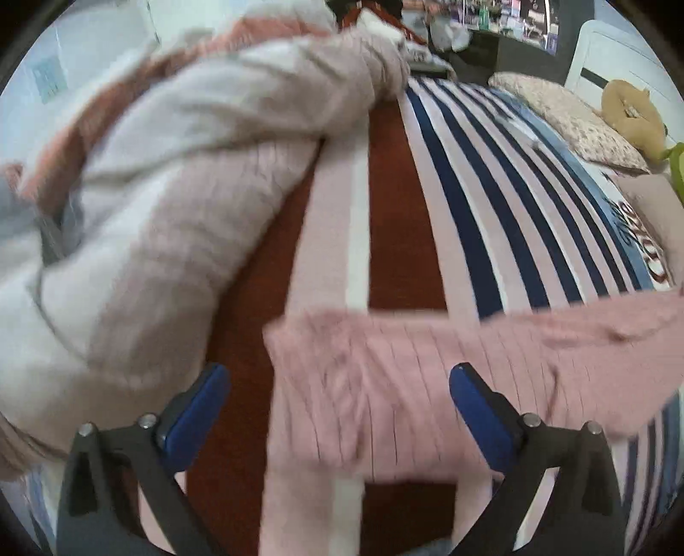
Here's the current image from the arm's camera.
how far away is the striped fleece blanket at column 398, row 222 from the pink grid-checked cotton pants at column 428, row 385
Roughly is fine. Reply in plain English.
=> The distance of the pink grid-checked cotton pants at column 428, row 385 from the striped fleece blanket at column 398, row 222 is about 19cm.
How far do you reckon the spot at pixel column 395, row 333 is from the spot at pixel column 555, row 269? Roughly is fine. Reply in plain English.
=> From the spot at pixel column 395, row 333 to the spot at pixel column 555, row 269 it is 24cm.
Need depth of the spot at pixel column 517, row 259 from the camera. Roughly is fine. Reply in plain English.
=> Looking through the camera, the spot at pixel column 517, row 259 is about 26cm away.
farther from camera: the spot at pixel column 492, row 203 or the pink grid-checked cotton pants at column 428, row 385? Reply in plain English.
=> Measured from the camera, the farther of the spot at pixel column 492, row 203 and the pink grid-checked cotton pants at column 428, row 385 is the spot at pixel column 492, row 203.
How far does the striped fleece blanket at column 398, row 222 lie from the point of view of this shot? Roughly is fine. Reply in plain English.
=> The distance from the camera to the striped fleece blanket at column 398, row 222 is 30cm.
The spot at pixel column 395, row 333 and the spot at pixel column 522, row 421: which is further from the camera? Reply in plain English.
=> Given the spot at pixel column 395, row 333 and the spot at pixel column 522, row 421, the farther one from the lens is the spot at pixel column 395, row 333.
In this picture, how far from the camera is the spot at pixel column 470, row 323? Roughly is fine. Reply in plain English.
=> The distance from the camera to the spot at pixel column 470, row 323 is 23cm.
